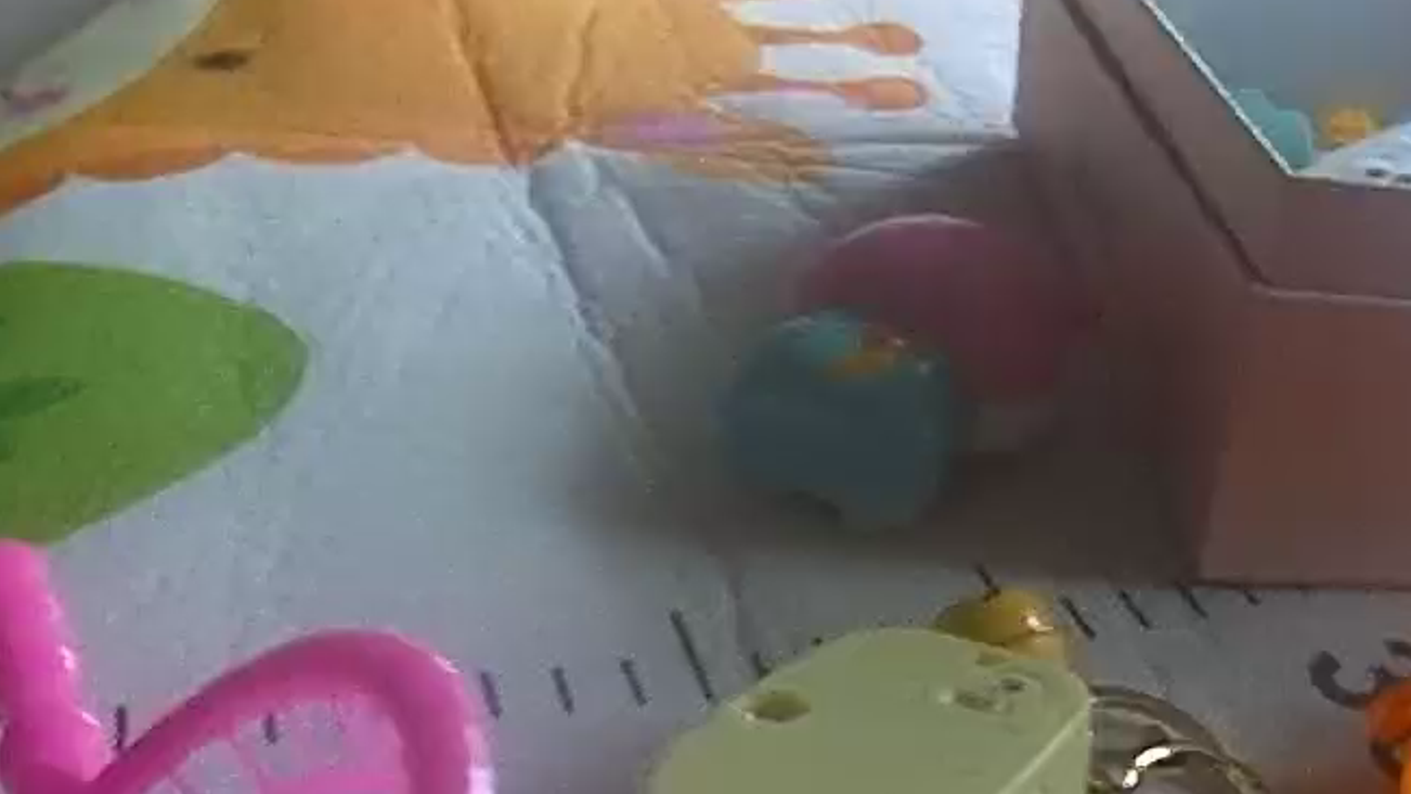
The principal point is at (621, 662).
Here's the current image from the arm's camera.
(1) How is the teal toy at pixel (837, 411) positioned relative to the camera? Give its x, y, z in inches, where the axes are x right, y down, z forward.
Solution: (1.4, -1.3, 9.6)
